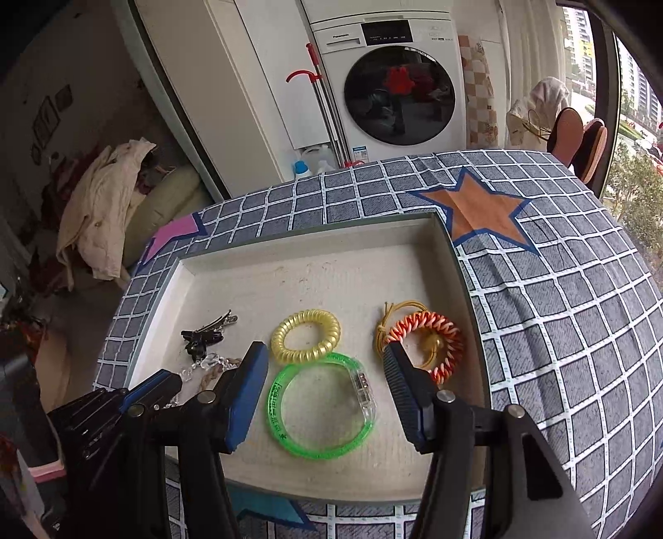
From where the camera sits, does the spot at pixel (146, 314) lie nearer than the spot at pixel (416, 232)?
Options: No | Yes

No

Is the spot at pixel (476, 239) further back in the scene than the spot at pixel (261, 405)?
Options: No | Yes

Yes

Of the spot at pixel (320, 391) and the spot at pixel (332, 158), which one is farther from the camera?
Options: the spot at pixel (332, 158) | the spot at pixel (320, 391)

the spot at pixel (332, 158)

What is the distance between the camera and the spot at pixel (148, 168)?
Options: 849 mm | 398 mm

849 mm

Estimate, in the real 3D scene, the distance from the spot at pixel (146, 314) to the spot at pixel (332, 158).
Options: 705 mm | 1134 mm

1134 mm

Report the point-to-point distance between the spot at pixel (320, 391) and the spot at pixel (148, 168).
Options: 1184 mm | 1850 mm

1184 mm

